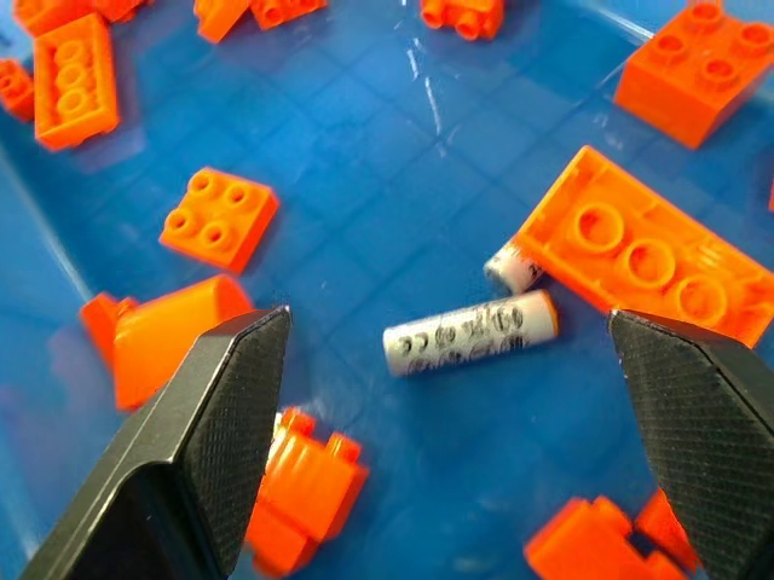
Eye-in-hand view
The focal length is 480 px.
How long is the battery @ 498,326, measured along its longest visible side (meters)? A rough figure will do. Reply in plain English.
close to 0.04 meters

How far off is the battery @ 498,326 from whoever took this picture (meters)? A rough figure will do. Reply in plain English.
It's about 0.12 meters away.

